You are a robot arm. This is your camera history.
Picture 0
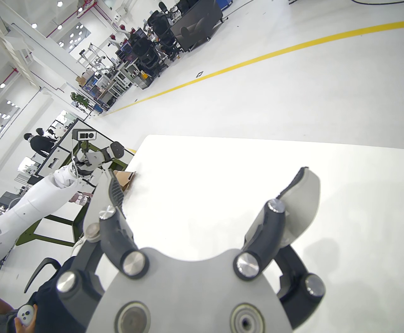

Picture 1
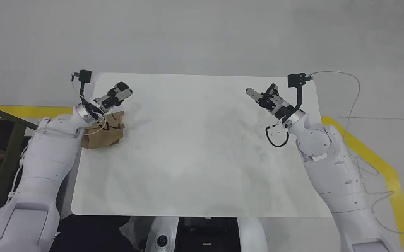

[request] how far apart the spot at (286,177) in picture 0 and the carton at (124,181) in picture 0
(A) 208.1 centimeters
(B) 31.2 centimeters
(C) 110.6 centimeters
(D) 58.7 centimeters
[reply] D
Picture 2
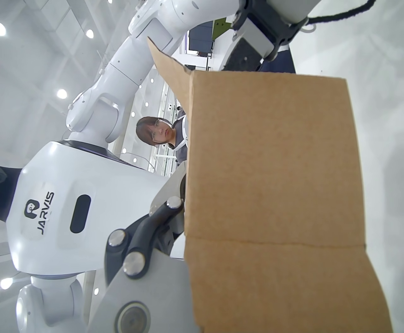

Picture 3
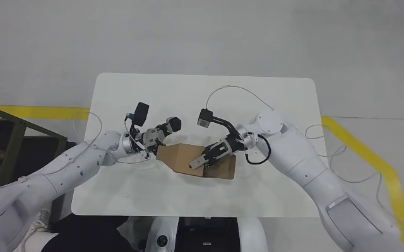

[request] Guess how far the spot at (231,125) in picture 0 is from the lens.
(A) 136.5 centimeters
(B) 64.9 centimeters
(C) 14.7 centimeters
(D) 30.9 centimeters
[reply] A
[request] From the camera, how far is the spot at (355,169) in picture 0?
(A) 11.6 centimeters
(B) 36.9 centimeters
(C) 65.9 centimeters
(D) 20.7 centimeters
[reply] D
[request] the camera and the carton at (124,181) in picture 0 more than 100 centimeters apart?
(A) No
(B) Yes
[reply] A
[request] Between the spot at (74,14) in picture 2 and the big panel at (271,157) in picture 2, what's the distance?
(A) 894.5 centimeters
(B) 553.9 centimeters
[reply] B
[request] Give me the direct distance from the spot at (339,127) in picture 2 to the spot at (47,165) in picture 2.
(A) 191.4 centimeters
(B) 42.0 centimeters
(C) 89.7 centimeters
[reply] B
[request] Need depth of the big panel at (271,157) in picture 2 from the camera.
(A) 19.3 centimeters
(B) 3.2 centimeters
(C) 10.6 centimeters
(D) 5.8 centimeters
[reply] D
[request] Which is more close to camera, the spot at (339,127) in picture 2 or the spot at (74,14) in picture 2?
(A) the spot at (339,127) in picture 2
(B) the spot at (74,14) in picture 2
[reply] A
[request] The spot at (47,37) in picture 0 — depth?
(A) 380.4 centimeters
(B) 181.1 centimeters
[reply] A
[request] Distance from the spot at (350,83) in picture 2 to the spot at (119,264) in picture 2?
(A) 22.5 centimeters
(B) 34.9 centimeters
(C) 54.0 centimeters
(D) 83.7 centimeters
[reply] B
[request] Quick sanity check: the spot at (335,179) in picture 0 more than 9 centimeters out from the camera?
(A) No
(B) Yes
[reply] B
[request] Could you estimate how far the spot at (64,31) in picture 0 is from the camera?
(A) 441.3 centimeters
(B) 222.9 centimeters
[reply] A
